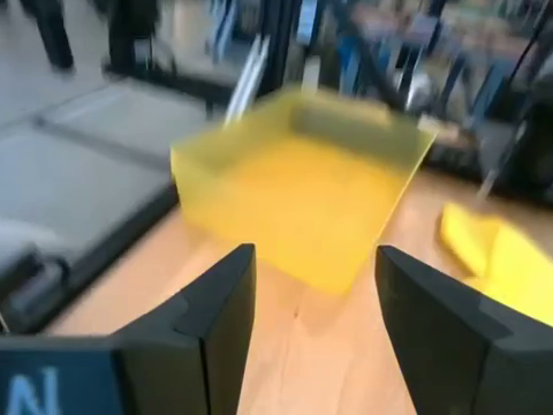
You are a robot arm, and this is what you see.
| camera-to-point (66, 148) distance | 1806 millimetres. |
| Euclidean distance point (14, 98) to point (63, 309) | 2467 millimetres. |
| point (14, 98) z distance from camera | 2163 millimetres. |
| distance point (111, 127) to point (7, 270) | 2024 millimetres. |
| spatial distance point (66, 148) to point (22, 327) | 1833 millimetres. |
| point (7, 270) z distance from camera | 223 millimetres. |
| extra depth of point (111, 127) over point (22, 327) | 1812 millimetres. |
| point (214, 113) behind point (63, 309) (depth) | 270 millimetres. |
